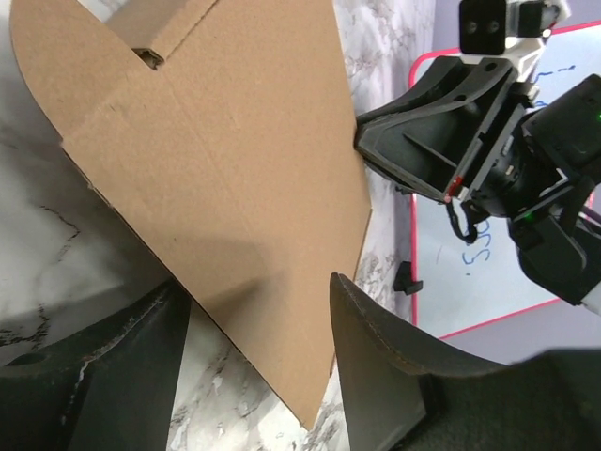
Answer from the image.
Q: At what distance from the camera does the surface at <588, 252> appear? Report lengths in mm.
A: 334
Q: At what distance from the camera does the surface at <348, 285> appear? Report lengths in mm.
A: 129
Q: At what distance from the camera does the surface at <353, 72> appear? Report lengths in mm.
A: 342
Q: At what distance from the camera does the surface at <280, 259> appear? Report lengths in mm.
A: 179
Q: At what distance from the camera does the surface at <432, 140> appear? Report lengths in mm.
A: 282
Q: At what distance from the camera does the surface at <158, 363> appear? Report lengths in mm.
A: 104
